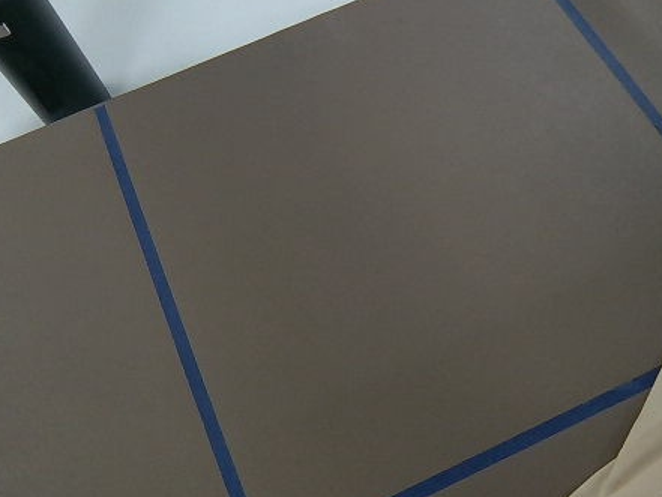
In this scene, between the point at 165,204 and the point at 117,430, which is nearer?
the point at 117,430

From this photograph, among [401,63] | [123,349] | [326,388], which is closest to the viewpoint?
[326,388]

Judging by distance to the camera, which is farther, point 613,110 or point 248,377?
point 613,110

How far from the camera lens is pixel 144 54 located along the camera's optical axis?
0.764 m

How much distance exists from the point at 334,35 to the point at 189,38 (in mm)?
219

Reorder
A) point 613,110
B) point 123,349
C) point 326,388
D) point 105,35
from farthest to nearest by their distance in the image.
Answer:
point 105,35, point 613,110, point 123,349, point 326,388

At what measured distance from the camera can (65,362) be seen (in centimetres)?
51.5

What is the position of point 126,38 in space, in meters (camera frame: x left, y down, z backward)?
(0.220, -0.227, -0.777)

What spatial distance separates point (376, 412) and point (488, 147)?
8.92 inches

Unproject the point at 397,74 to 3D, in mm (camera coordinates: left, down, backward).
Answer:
(-56, -146, -589)

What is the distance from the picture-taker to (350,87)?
0.590 metres

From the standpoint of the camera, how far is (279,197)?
1.812 feet

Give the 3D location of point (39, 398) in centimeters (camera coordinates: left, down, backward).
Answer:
(20.7, 10.7, -50.5)

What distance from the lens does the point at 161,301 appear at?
527 mm

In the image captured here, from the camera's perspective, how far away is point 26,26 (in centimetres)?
58.6

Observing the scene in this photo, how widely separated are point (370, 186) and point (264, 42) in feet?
0.572

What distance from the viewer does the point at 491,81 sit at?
57.5 centimetres

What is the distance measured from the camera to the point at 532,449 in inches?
17.62

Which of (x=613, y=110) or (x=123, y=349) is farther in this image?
(x=613, y=110)

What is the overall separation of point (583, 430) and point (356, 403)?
15.2 cm

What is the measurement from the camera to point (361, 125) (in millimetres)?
572

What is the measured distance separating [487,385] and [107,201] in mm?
329

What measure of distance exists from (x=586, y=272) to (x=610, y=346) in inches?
2.21
